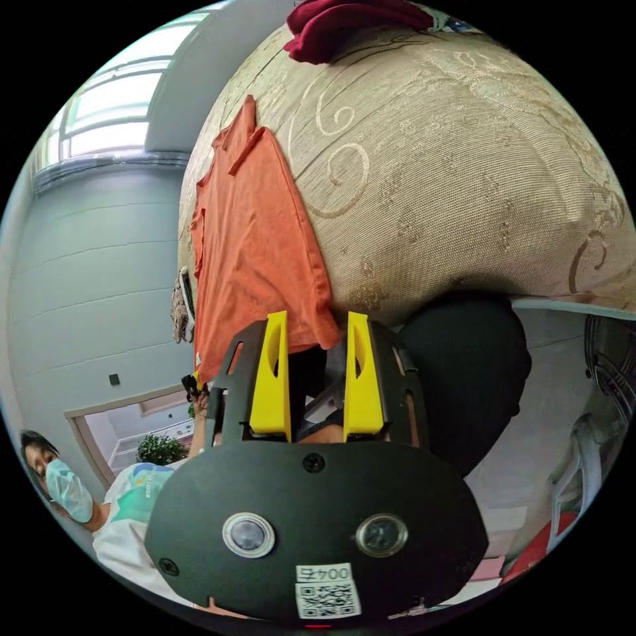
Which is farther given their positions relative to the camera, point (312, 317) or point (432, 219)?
point (312, 317)

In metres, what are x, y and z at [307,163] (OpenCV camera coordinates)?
(-0.017, -0.243, 0.221)

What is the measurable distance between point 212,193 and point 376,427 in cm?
82.6

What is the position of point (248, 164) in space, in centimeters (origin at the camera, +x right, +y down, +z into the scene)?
(-17.4, -39.0, 33.9)

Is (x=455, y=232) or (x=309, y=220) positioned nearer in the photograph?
(x=455, y=232)

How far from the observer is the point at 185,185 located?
1181 mm

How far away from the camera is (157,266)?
5.485 ft

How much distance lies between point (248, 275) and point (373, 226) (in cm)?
26.9

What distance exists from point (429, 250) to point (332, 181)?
0.153 m

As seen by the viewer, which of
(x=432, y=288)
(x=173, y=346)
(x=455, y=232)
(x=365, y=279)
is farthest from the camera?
(x=173, y=346)

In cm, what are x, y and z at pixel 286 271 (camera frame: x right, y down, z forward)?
(-4.8, -7.4, 26.5)

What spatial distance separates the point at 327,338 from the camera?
22.4 centimetres

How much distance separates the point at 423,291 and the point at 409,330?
0.046 meters

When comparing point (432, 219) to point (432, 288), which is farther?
point (432, 288)

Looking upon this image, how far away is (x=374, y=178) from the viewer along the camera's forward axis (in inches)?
6.10

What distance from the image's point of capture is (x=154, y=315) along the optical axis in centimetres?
163.3

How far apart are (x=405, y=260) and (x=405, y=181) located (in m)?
0.078

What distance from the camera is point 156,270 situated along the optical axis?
1.662 metres

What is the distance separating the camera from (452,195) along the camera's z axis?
109mm

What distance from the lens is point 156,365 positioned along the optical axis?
1599 mm

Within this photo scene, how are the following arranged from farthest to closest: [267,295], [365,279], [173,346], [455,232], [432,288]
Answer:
[173,346], [267,295], [365,279], [432,288], [455,232]

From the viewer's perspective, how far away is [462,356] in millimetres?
130

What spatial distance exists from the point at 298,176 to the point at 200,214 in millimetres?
703
